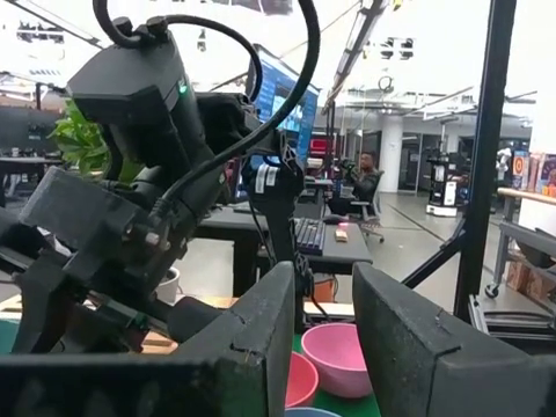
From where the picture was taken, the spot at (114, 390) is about 3.7 cm away.
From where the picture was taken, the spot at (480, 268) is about 75.2 cm away.
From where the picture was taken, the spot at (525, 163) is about 336.6 cm away.
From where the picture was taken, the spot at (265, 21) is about 488.2 cm away.
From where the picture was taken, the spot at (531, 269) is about 343.8 cm away.
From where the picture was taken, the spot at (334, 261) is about 116.8 cm away.
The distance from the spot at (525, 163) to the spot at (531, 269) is 99.7 cm.
